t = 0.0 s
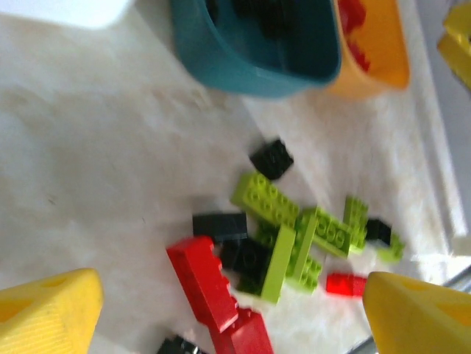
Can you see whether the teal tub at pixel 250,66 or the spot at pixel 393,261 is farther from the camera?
spot at pixel 393,261
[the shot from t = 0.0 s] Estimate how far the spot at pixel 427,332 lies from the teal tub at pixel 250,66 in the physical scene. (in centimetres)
18.8
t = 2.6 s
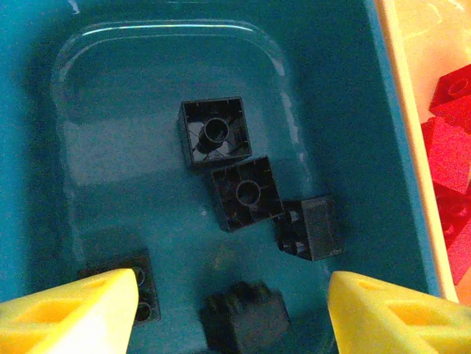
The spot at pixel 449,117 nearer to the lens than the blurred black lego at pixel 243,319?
No
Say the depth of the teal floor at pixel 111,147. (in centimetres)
15.2
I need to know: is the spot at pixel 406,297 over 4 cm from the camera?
Yes
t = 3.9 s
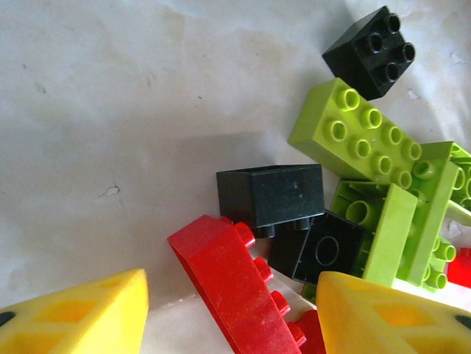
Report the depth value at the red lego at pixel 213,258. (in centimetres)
9.3
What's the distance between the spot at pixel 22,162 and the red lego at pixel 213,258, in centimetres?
7.2
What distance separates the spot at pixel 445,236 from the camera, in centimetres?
19.1
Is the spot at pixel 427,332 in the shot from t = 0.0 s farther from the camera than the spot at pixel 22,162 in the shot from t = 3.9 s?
No
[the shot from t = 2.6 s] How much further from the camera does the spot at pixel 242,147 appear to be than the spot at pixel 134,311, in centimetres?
5.7
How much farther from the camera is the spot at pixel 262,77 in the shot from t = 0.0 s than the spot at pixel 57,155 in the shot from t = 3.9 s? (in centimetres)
12.5
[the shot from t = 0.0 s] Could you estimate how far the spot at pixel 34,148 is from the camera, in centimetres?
18.1
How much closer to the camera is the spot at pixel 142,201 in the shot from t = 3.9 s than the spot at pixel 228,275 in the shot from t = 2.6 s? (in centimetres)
5.0
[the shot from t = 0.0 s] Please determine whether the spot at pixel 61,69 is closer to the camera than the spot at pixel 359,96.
Yes
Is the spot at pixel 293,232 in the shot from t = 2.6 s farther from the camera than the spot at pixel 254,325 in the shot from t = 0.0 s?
No
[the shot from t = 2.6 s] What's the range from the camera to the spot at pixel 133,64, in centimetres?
15.9
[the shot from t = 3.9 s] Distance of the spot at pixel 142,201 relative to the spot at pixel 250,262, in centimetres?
4.8
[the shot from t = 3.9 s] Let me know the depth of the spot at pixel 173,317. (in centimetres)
11.9
